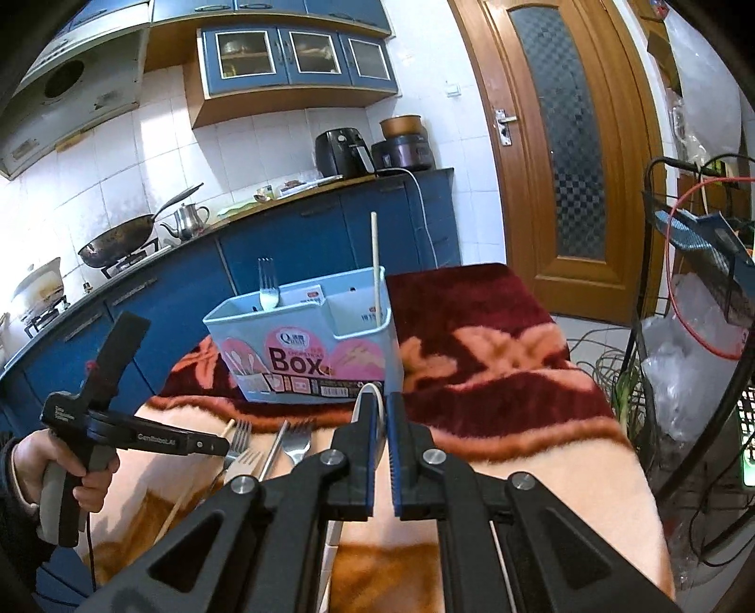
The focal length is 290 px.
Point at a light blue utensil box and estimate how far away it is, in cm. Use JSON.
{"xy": [313, 350], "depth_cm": 25.0}
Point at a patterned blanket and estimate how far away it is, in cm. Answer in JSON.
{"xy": [496, 388], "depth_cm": 23.9}
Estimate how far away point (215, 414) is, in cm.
28.9
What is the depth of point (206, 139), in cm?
94.2
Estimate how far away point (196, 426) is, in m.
0.274
